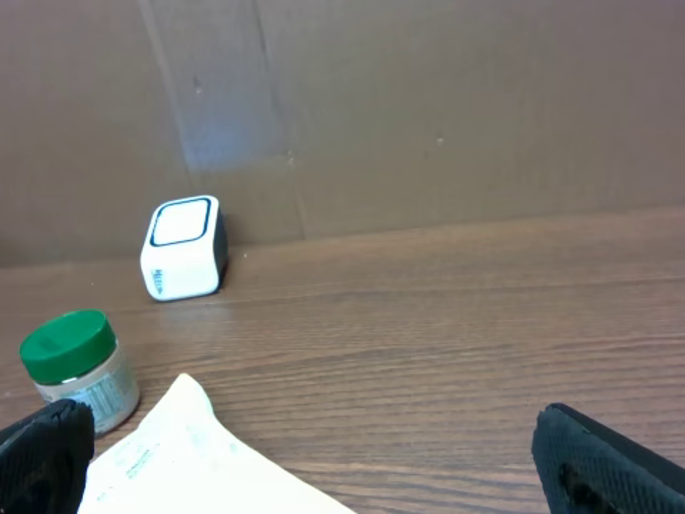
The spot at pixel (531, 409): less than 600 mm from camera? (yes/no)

Yes.

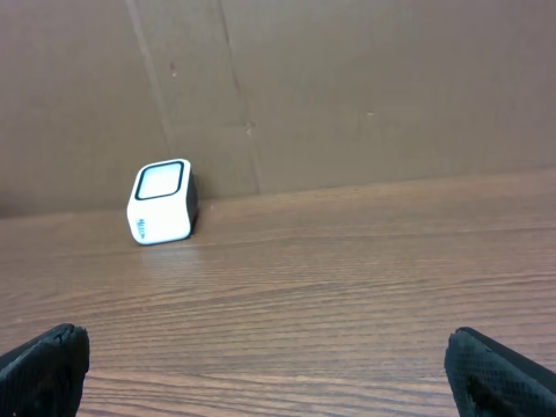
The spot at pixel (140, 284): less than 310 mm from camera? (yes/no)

No.

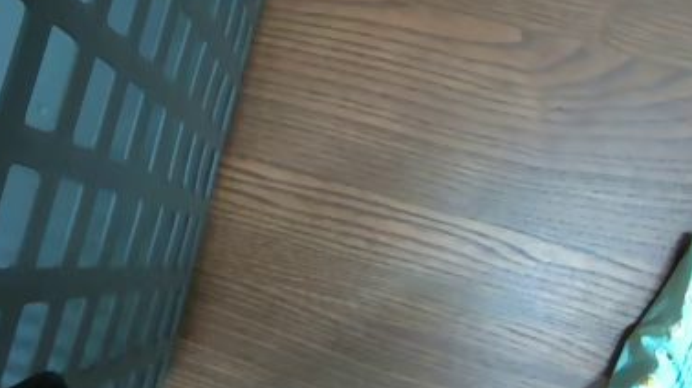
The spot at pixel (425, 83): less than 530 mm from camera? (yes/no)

Yes.

